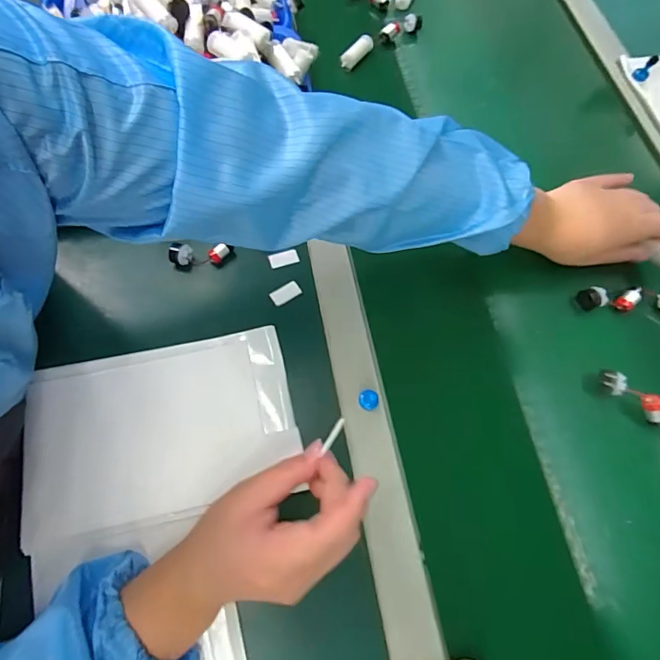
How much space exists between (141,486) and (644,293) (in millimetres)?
534

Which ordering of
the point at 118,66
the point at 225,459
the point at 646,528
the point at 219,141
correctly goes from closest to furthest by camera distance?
the point at 118,66 → the point at 219,141 → the point at 225,459 → the point at 646,528

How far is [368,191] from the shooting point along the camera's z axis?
315mm

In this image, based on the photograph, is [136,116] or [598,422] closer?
[136,116]

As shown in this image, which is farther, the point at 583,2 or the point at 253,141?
the point at 583,2

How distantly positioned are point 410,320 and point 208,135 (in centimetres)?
35.4

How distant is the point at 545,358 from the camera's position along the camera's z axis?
0.506 metres

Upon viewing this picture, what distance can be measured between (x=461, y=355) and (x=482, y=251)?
0.143m

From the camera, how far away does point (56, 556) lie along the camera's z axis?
0.360 m

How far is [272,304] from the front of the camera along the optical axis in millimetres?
457

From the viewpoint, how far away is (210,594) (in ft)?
1.015

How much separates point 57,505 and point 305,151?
1.148 feet

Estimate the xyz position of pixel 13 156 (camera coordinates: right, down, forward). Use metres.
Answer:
(-0.149, -0.081, 0.192)

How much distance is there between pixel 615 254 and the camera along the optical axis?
19.24 inches

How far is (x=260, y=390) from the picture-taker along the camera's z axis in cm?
41.3

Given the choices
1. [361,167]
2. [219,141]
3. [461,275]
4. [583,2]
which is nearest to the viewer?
[219,141]

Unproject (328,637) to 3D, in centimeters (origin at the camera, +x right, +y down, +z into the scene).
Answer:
(-0.4, 24.5, 38.6)

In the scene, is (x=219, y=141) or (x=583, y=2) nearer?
(x=219, y=141)

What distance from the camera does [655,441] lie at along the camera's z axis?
17.99 inches

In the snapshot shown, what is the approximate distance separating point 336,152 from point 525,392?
33.7 centimetres

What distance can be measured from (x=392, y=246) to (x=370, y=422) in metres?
0.163

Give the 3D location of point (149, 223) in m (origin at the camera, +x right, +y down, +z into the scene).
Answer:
(-0.122, -0.072, 0.287)

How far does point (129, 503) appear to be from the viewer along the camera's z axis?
37.7 cm
